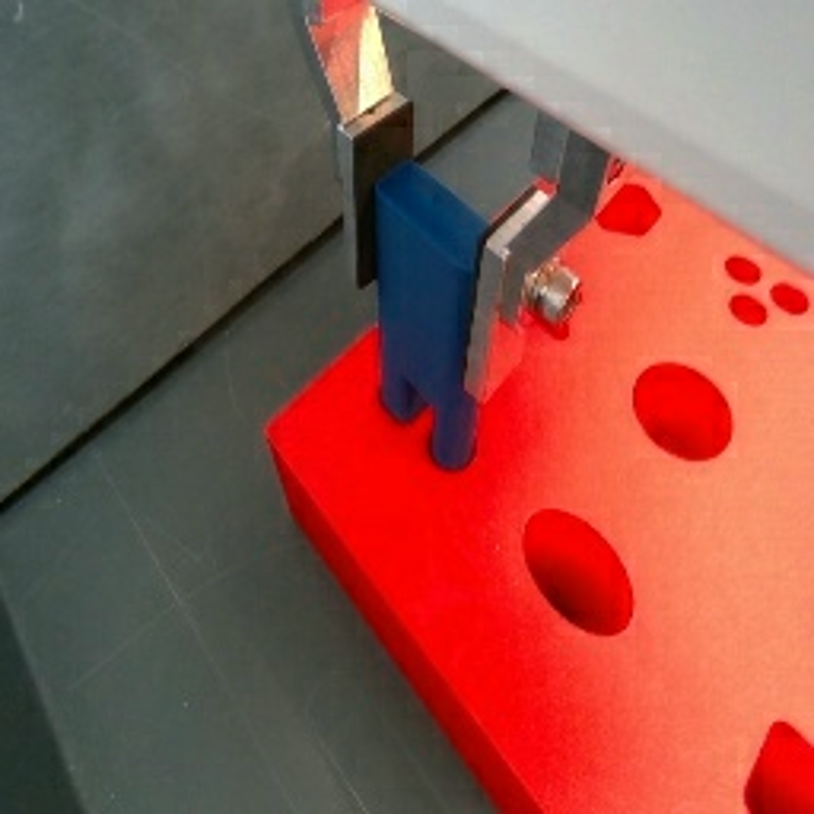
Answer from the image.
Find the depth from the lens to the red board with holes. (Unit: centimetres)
About 16.6 cm from the camera.

